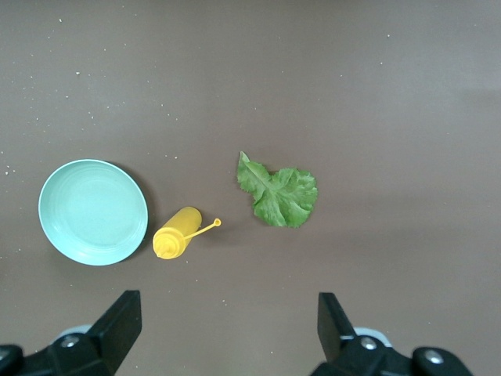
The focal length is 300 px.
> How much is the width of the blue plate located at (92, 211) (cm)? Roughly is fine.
19
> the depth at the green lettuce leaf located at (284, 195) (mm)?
556
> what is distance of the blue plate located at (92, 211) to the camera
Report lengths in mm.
566
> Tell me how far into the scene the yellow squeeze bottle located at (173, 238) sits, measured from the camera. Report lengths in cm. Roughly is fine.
42
